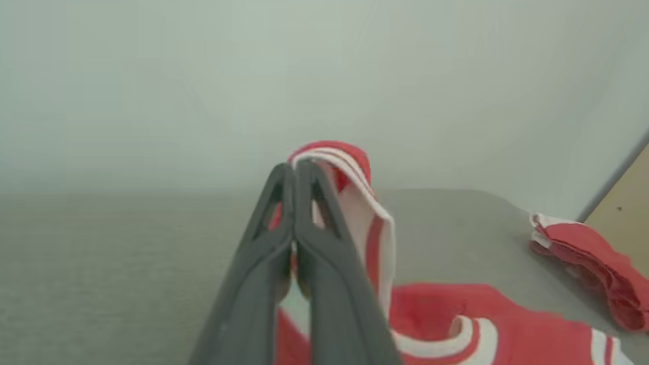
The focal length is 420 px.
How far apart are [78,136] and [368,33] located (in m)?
0.369

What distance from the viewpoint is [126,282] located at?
25.8 cm

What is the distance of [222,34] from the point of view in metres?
0.439

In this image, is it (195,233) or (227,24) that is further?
(227,24)

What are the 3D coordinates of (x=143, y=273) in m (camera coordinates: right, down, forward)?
(-0.121, 0.061, 0.272)

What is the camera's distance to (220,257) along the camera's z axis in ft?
1.039

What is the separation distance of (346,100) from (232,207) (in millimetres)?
271

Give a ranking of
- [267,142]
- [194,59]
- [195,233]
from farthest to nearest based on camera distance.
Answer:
[267,142] > [194,59] > [195,233]

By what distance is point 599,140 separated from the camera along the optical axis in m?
1.062

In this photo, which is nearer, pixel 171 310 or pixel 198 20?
pixel 171 310

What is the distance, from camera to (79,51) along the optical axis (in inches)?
14.80

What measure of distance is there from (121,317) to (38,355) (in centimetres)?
4.7

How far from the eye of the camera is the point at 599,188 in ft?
4.107

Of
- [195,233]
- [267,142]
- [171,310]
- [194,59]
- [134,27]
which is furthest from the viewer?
[267,142]

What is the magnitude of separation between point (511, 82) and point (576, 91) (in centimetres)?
22.0

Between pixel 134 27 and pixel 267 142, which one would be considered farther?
pixel 267 142

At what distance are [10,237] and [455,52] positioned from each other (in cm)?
60.4

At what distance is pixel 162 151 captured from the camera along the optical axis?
0.488 meters

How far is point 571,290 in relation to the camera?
1.614 ft

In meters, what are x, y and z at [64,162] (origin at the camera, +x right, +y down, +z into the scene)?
(-0.288, -0.022, 0.433)

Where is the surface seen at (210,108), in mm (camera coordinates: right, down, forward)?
(-136, -90, 485)

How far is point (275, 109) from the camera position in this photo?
0.534 m

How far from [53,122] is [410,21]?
17.81 inches
